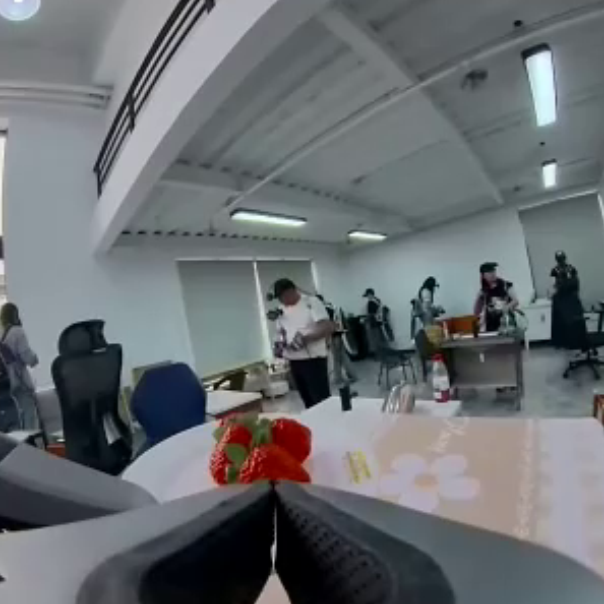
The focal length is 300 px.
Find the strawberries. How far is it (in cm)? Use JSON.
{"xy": [261, 456], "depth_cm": 15.1}
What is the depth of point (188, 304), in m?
4.67
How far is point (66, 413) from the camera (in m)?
1.32
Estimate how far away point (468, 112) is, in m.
2.28
